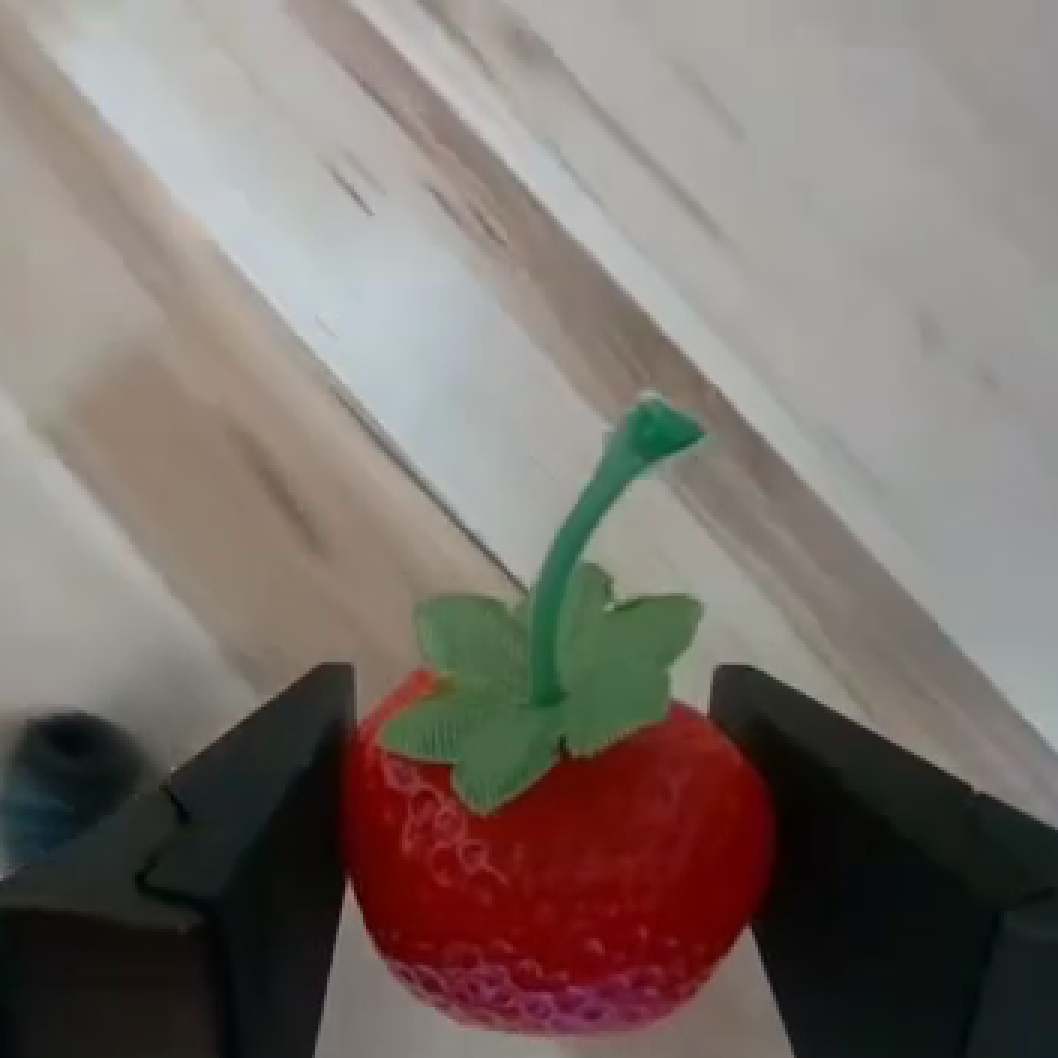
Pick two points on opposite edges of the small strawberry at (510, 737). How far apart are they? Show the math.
Physical size ≈ 3.2 cm
Edges: (343, 770), (688, 704)
Apparent size = √((688 − 343)² + (770 − 704)²) = 351 px
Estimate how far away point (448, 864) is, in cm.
8.0
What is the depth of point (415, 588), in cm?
15.7
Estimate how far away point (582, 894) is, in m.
0.078
